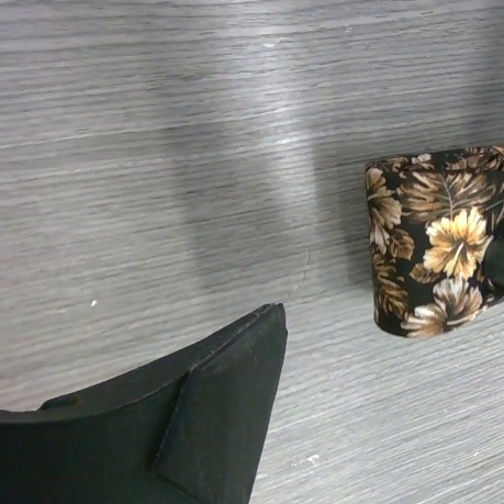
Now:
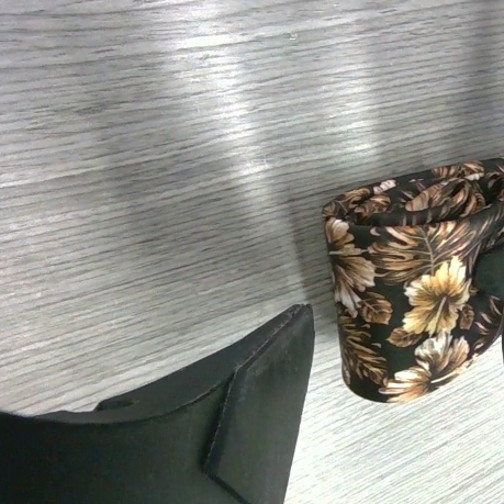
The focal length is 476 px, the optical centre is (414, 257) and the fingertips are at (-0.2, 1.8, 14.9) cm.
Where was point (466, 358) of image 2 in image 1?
[478, 307]
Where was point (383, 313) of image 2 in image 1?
[407, 248]
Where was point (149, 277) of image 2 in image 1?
[220, 218]
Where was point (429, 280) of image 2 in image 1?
[448, 224]
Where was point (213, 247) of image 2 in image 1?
[274, 198]
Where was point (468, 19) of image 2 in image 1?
[495, 22]
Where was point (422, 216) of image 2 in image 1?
[445, 172]
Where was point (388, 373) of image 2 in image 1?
[408, 308]
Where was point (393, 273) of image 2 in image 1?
[416, 213]
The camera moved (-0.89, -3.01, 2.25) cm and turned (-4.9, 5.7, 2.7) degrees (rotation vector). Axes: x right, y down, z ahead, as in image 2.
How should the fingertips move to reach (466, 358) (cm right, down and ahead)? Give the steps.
Same point in image 1: (478, 307)
Lens distortion: small
Corrected for the turn = (478, 307) rotated by (4.9, -5.7, -2.7) degrees = (431, 264)
Shift in y = 264 − 358 = -94 px
Pixels from centre = 264 − 257 = 7 px
Depth = (focal length × move down − pixels from centre × move ahead) / shift = (476 × (-3.01) − 7 × 2.25) / (-94) = (-1432.76 − 15.75) / (-94) = -1448.51 / (-94) = 15.4 cm
Right of the camera = (x − centre x) × depth / focal length = (466 − 414) × 15.4 / 476 = 1.7 cm
Down from the camera = (y − centre y) × depth / focal length = (358 − 257) × 15.4 / 476 = 3.3 cm
Offset = (right, down, depth) − fingertips = (1.7, 3.3, 15.4) − (-0.2, 1.8, 14.9) = (1.9, 1.5, 0.5) cm
Is that point where the fingertips would close? maybe
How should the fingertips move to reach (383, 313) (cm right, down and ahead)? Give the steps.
Same point in image 1: (407, 248)
Lens distortion: small
Corrected for the turn = (407, 248) rotated by (4.9, -5.7, -2.7) degrees = (358, 208)
Shift in y = 208 − 313 = -105 px
Pixels from centre = 208 − 257 = -49 px
Depth = (focal length × move down − pixels from centre × move ahead) / shift = (476 × (-3.01) − (-49) × 2.25) / (-105) = (-1432.76 − (-110.25)) / (-105) = -1322.51 / (-105) = 12.6 cm
Right of the camera = (x − centre x) × depth / focal length = (383 − 414) × 12.6 / 476 = -0.8 cm
Down from the camera = (y − centre y) × depth / focal length = (313 − 257) × 12.6 / 476 = 1.5 cm
Offset = (right, down, depth) − fingertips = (-0.8, 1.5, 12.6) − (-0.2, 1.8, 14.9) = (-0.6, -0.3, -2.3) cm
Is that point where the fingertips would close? no
